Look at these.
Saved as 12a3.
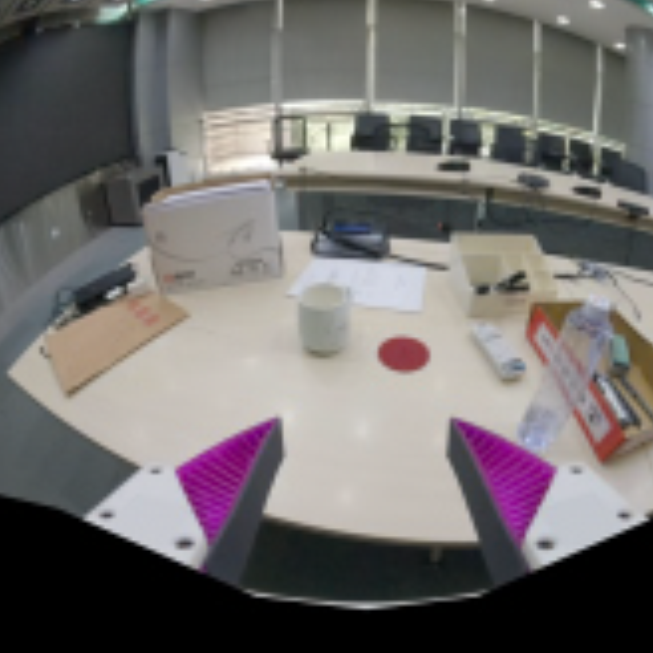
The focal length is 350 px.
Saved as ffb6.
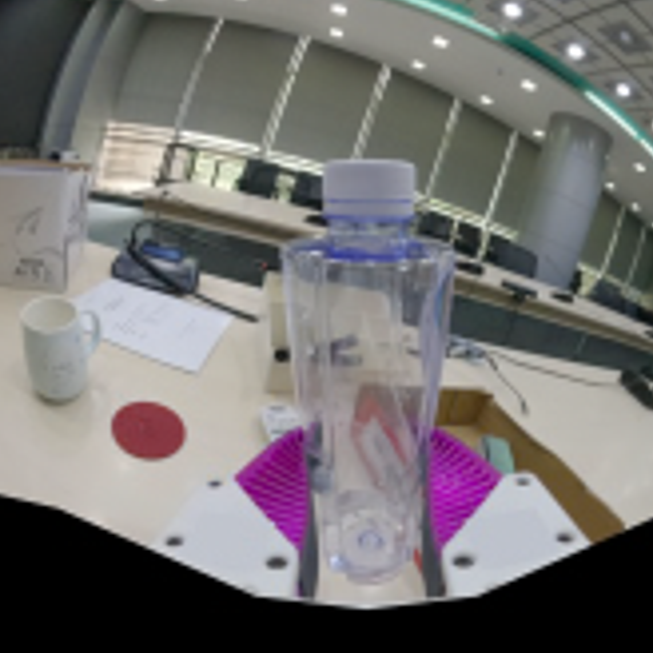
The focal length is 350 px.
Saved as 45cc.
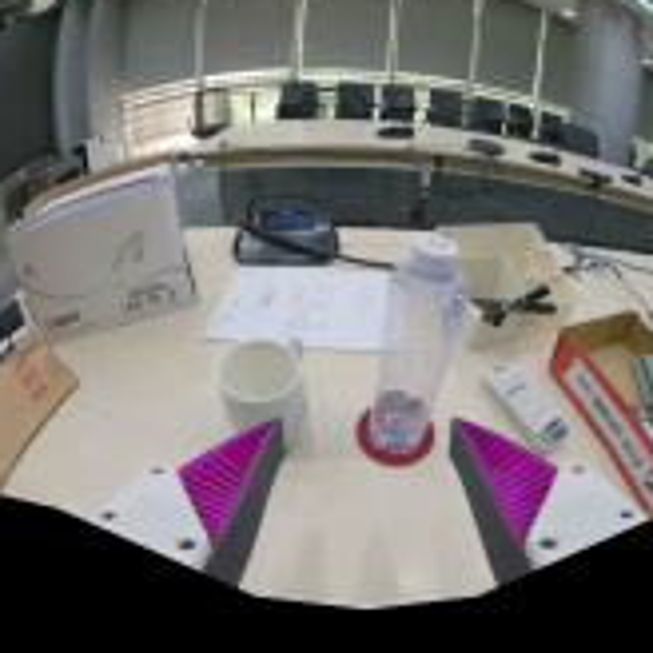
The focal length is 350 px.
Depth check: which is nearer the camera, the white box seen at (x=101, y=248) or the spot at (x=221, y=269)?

white box seen at (x=101, y=248)

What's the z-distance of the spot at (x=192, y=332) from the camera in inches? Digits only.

20.1

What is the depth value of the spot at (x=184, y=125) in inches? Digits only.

164.1

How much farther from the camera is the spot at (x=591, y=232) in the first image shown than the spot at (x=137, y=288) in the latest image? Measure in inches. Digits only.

47.5

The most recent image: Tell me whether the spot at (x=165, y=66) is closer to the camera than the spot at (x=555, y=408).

no

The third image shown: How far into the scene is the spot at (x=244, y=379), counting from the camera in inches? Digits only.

14.4

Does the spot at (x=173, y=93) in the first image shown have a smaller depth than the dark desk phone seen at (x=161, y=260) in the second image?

no

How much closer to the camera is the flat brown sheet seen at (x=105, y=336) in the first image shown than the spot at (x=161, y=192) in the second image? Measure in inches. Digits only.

40.2

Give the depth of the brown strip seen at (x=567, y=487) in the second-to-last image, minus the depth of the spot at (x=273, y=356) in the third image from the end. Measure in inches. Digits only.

-11.1

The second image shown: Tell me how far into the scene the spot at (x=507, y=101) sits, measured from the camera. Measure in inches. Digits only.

146.7

